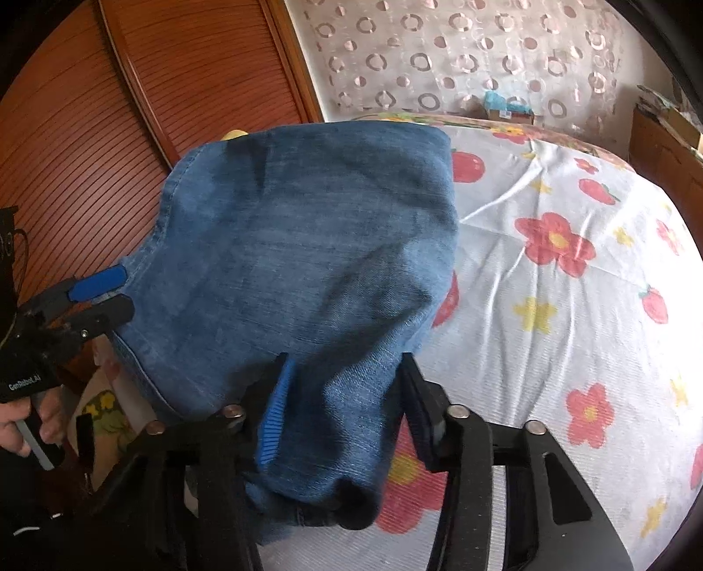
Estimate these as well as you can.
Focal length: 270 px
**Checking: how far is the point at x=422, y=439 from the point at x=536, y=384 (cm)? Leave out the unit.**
7.4

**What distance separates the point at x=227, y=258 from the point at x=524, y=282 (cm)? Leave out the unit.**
19.4

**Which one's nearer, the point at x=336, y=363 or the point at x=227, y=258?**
point at x=336, y=363

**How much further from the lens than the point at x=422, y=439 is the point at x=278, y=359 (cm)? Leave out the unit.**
3.4

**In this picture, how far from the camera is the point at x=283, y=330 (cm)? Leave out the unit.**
12.9

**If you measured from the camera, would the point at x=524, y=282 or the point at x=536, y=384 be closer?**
point at x=536, y=384

